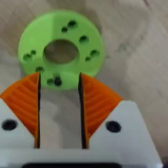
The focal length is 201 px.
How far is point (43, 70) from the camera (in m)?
0.222
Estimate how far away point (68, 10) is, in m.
0.204
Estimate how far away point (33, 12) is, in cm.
20.7
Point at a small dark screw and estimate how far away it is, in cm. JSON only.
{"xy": [56, 81], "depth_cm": 22.1}
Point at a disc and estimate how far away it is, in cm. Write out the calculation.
Pixel: (40, 40)
Edges: (18, 49), (103, 49)
Apparent size = 103 - 18 = 85 px
Physical size ~ 8.9 cm
Depth = focal length * physical size / apparent size = 201 * 8.9 / 85 = 21.0 cm
